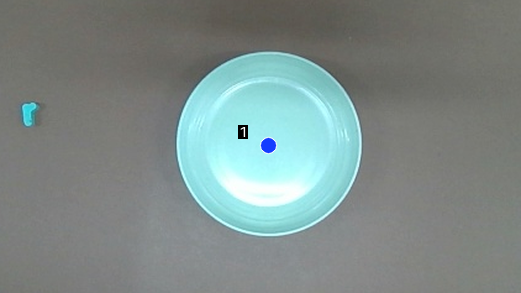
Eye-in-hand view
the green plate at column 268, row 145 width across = 198 mm
